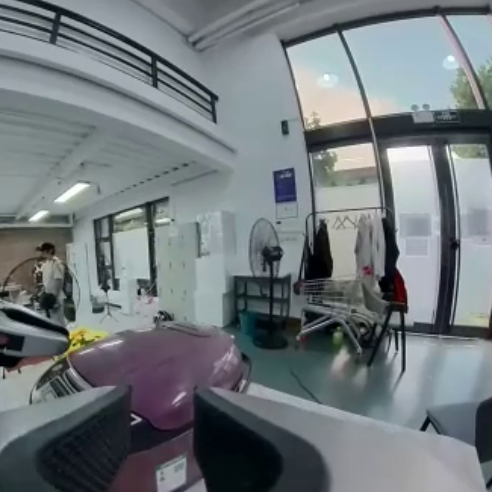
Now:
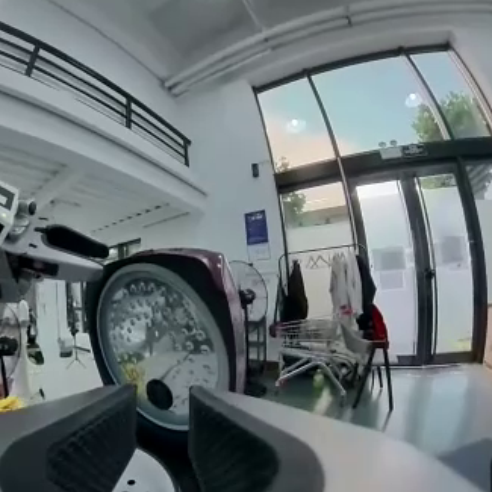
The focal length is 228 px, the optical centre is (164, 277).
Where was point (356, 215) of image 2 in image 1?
[385, 178]
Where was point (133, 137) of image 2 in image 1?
[160, 95]
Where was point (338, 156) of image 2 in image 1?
[369, 117]
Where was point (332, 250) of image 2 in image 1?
[359, 211]
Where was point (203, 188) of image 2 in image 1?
[232, 145]
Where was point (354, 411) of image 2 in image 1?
[369, 369]
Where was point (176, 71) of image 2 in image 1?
[200, 26]
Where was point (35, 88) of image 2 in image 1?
[59, 54]
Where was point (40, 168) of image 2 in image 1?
[69, 132]
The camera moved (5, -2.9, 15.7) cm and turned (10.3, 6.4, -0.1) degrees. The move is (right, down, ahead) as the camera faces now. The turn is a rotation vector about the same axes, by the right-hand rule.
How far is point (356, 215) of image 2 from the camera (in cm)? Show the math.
In image 1: (385, 178)
Lens distortion: too large to triangulate
Estimated depth ≈ 236.4 cm
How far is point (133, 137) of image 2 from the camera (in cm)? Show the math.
In image 1: (160, 95)
Lens distortion: too large to triangulate
Estimated depth ≈ 216.8 cm
